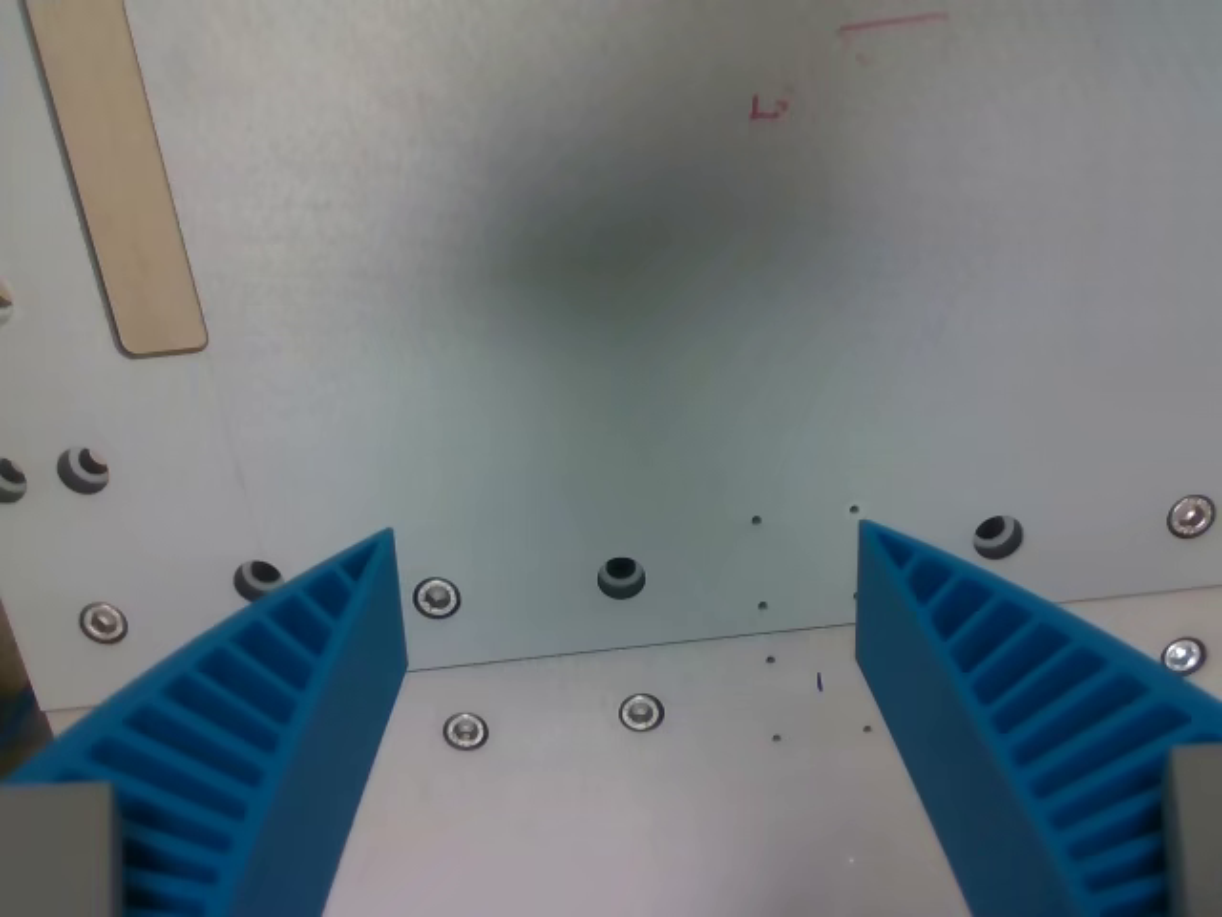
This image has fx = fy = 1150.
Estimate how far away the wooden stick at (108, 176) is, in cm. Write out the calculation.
True size ≈ 3.0 cm
Opposite edges: (75, 185), (163, 162)
Size in the image = √((163 − 75)² + (185 − 162)²) = 91 px
Distance from the camera = focal length × true size / size in the image = 1150 × 3.0 / 91 = 37.9 cm
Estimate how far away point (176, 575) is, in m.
0.428
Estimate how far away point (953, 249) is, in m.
0.387
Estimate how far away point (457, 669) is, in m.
0.445
